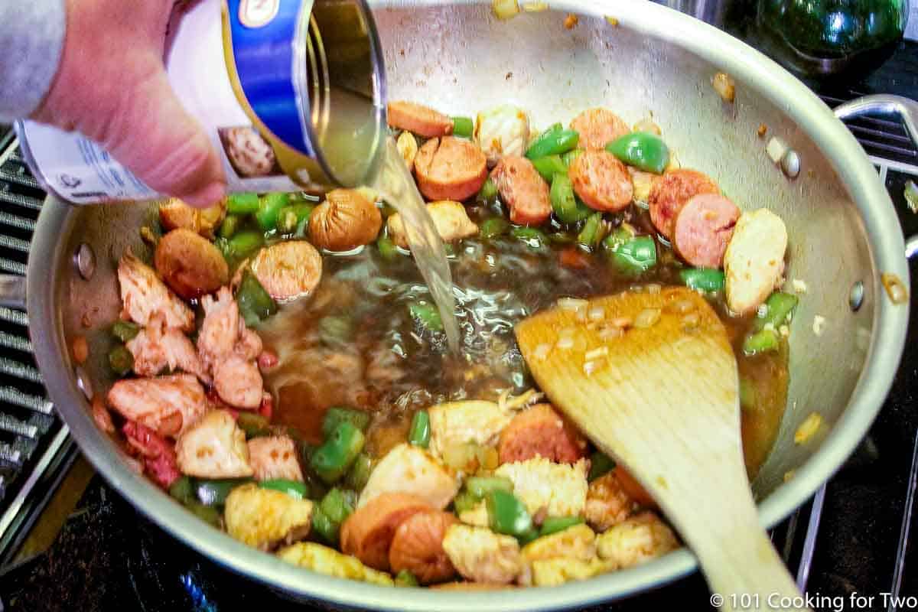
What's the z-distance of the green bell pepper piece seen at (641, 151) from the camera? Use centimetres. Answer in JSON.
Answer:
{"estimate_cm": 52.4}
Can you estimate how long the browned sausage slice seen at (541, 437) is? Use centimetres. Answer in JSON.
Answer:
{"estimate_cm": 3.1}
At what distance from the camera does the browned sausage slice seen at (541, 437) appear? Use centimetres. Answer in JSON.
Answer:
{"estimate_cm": 44.2}
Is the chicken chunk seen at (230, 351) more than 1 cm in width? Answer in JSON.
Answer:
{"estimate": true}
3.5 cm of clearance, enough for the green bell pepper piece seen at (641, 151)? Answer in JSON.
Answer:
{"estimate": true}
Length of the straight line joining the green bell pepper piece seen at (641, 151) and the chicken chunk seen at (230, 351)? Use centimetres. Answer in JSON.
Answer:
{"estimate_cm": 19.6}
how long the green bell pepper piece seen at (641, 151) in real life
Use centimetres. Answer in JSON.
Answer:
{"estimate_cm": 2.8}
